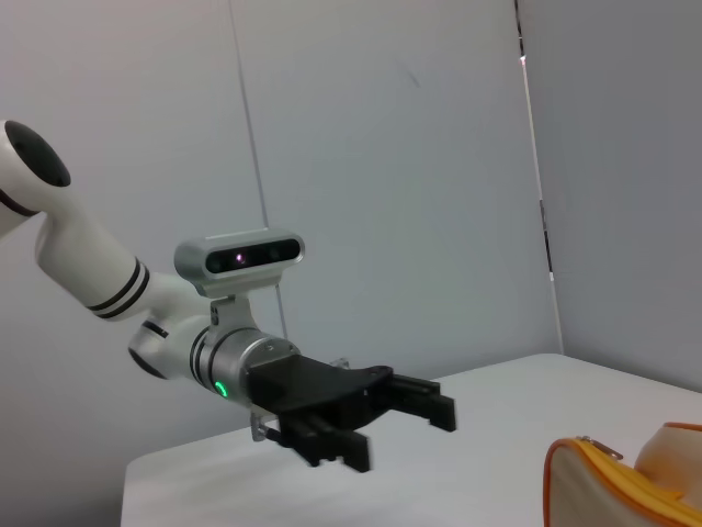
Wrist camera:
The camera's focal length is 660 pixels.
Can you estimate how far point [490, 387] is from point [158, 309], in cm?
Just about 49.1 centimeters.
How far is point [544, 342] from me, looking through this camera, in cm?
Looks like 103.0 centimeters.
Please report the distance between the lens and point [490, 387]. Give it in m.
0.906 meters, roughly.
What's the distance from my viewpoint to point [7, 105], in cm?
80.2 centimeters or so.
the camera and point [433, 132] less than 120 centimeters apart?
Yes
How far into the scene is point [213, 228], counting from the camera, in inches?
34.7 inches or so.
